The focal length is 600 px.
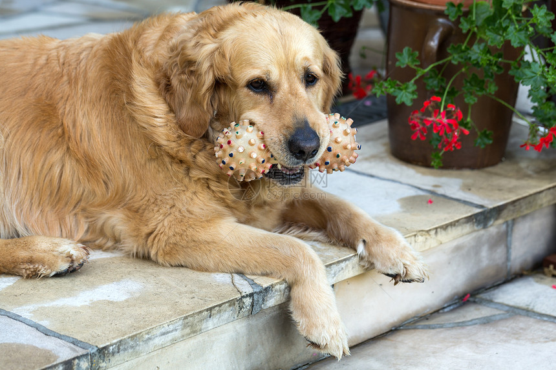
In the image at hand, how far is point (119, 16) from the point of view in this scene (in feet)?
25.5

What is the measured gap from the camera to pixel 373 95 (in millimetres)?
5180

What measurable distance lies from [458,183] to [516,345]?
3.71ft

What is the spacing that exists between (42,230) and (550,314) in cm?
244

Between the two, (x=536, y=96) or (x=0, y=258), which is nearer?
(x=0, y=258)

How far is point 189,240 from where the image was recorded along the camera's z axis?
2496mm

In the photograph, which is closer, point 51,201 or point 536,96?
point 51,201

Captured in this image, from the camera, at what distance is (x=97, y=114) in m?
2.66

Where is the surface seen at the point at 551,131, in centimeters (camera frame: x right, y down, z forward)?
(143, -28, 313)

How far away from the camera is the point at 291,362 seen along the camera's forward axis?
257cm

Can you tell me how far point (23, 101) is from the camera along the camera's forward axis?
8.81 feet

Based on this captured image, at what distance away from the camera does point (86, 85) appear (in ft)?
8.79

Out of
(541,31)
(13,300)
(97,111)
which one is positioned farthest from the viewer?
(541,31)

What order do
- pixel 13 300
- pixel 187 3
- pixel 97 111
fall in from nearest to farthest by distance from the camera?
pixel 13 300 < pixel 97 111 < pixel 187 3

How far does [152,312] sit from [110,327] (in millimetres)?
164

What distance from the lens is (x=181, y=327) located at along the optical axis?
2127 mm

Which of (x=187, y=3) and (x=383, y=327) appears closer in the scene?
(x=383, y=327)

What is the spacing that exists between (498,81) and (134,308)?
2.48m

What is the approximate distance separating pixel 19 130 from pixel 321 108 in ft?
4.52

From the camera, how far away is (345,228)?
2.72 m

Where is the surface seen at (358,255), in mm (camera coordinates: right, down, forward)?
(355, 311, 2650)

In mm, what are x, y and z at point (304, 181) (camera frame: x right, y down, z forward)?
(133, -16, 2984)

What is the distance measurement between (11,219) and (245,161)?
1145 millimetres
